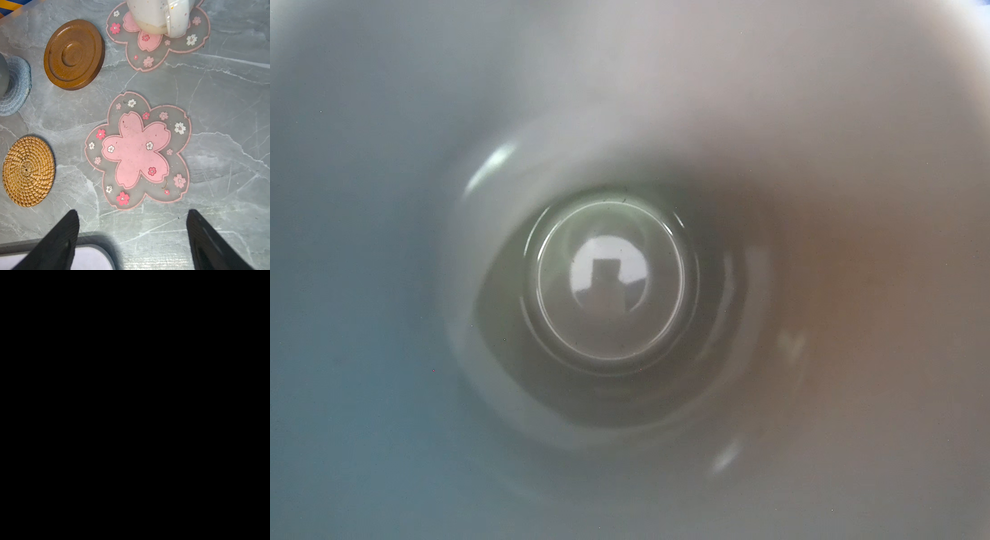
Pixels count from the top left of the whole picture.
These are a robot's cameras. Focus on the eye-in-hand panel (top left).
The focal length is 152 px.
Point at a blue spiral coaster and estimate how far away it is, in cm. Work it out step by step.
Pixel: (14, 93)
Endpoints: (0, 115), (25, 60)
Size in the image = sqrt((25 - 0)^2 + (115 - 60)^2) = 60 px
Physical size: about 10.6 cm
Distance from the camera = focal length * physical size / size in the image = 152 * 10.6 / 60 = 26.9 cm
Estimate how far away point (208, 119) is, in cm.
19.3
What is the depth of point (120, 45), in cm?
23.6
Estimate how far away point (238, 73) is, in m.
0.19
